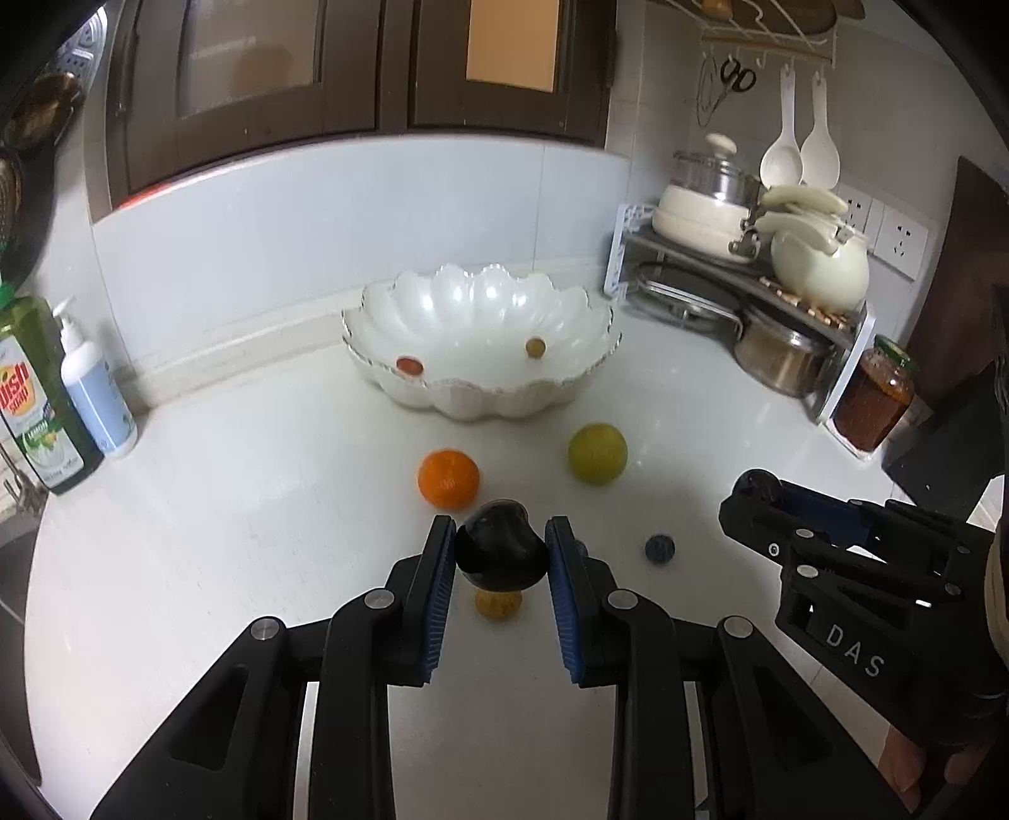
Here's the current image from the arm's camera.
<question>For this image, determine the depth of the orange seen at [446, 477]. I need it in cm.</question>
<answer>26.5</answer>
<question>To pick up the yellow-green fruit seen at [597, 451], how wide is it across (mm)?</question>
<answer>47</answer>
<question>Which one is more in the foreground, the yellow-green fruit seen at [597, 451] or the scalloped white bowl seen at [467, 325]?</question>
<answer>yellow-green fruit</answer>
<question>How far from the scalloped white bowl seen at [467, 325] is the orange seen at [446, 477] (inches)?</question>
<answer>10.7</answer>
